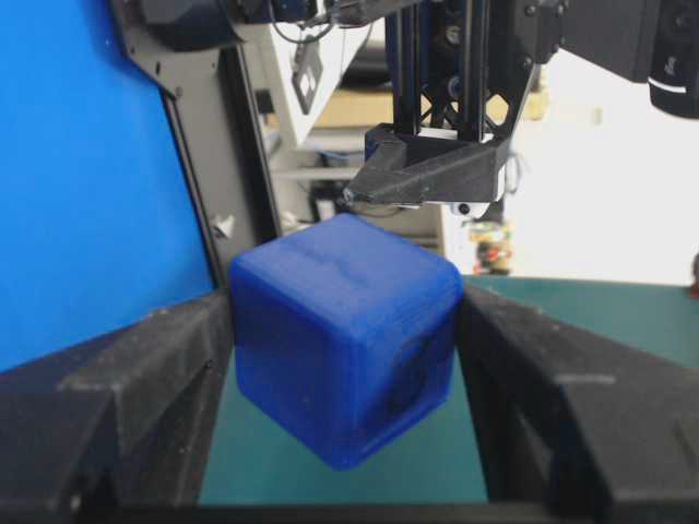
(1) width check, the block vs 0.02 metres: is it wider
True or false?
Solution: True.
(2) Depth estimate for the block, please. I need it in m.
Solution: 0.130 metres.
